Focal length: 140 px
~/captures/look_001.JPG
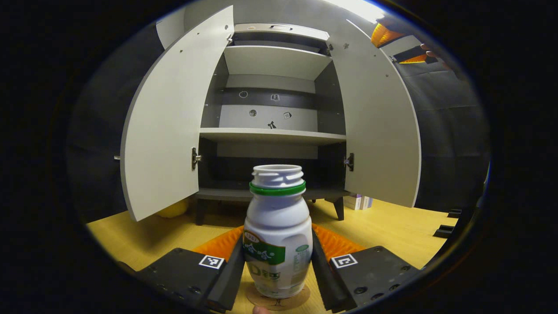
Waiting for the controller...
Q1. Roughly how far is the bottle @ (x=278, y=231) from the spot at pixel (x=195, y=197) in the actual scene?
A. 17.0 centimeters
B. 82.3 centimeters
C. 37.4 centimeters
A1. C

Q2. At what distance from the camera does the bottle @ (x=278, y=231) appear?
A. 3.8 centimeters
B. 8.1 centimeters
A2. B

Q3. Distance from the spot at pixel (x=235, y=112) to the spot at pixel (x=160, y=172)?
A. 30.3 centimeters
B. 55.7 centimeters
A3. B

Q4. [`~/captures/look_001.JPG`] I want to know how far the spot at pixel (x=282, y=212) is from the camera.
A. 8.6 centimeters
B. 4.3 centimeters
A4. A

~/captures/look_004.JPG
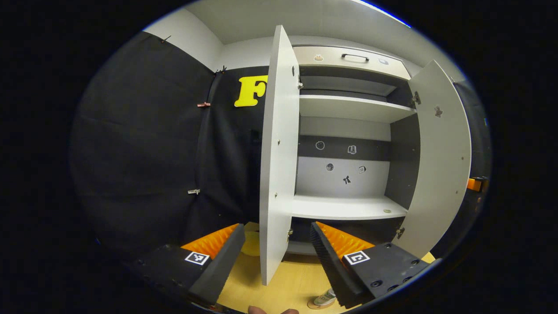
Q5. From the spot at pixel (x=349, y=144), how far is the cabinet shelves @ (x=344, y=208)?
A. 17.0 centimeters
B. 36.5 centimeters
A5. B

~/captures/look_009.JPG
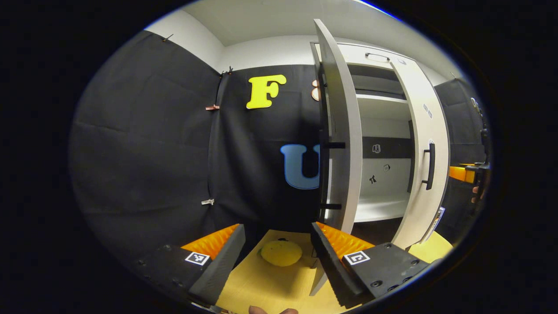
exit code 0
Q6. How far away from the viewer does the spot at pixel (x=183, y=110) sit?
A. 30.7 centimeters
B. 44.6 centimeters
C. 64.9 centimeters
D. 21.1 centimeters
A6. C

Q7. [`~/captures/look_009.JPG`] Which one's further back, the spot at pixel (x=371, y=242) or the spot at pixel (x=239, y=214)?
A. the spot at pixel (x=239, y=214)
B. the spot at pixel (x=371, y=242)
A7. A

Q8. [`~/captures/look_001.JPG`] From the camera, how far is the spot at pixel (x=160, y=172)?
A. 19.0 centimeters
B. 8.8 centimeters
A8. A

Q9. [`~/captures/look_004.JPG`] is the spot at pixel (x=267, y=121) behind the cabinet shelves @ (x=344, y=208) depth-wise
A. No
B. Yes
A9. A

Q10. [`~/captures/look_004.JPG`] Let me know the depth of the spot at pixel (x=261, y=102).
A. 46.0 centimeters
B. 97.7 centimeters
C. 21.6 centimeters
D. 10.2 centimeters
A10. B

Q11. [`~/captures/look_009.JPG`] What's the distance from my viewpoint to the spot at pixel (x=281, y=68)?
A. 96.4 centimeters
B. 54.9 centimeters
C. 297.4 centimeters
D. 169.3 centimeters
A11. A

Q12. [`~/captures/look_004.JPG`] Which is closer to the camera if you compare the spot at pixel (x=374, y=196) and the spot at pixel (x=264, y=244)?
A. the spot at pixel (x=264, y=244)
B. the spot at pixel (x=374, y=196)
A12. A

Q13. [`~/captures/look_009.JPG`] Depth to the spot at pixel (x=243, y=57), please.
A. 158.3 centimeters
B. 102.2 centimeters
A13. B

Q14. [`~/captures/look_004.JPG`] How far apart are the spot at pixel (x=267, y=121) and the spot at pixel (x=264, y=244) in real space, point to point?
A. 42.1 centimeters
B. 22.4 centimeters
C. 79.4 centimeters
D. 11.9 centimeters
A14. B

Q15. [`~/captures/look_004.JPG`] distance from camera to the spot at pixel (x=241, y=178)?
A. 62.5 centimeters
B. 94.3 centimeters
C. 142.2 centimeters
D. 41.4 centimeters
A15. B

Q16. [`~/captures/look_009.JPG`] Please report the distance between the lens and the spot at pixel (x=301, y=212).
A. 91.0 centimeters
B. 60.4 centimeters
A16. A

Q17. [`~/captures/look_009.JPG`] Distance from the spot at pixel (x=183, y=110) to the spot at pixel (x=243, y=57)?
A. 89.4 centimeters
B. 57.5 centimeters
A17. A

